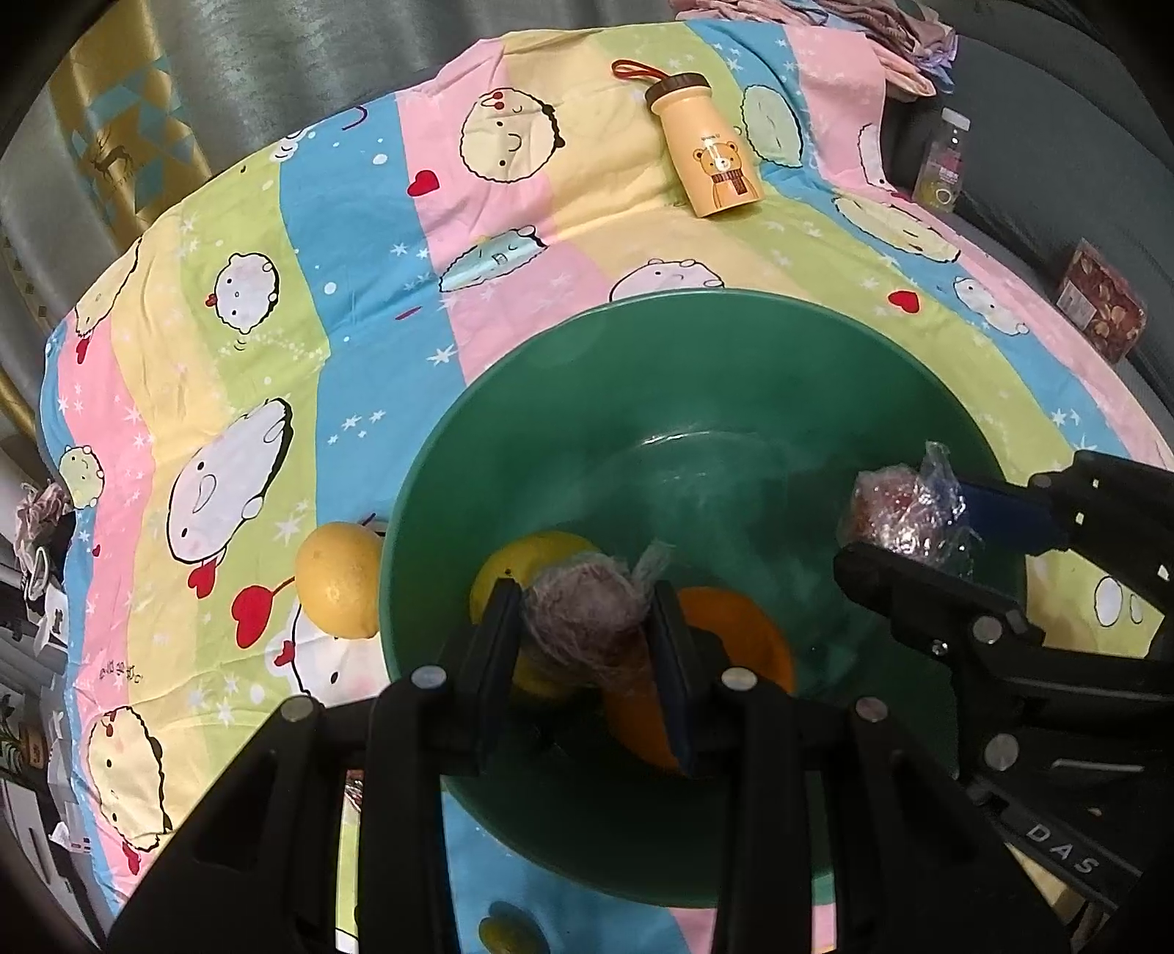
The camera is 18.6 cm above the table.
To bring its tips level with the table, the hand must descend 5.9 cm.
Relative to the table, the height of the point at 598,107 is 10.6 cm.
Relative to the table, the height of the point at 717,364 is 4.4 cm.
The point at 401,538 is 7.0 cm above the table.
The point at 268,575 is 0.0 cm above the table.
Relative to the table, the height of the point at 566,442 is 3.0 cm.
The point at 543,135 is 9.3 cm above the table.
